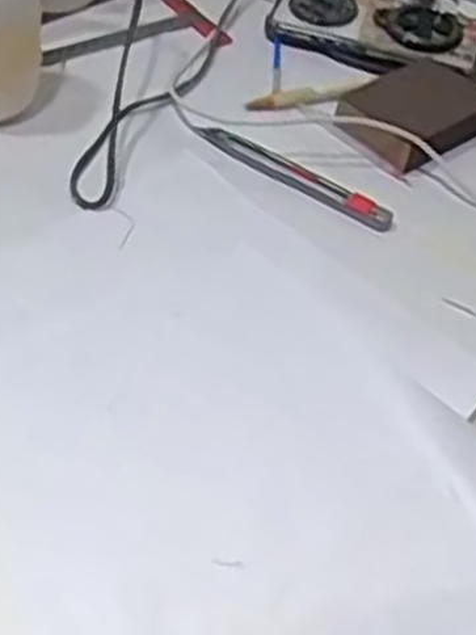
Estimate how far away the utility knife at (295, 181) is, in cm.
65.4
